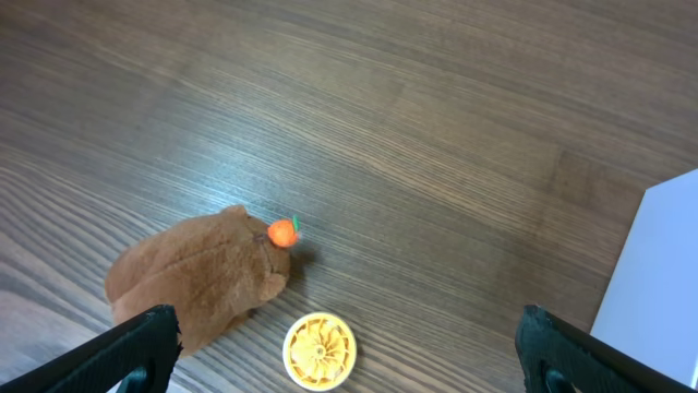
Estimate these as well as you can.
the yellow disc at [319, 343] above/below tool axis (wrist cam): 13 cm down.
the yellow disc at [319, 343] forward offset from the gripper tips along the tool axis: 11 cm.
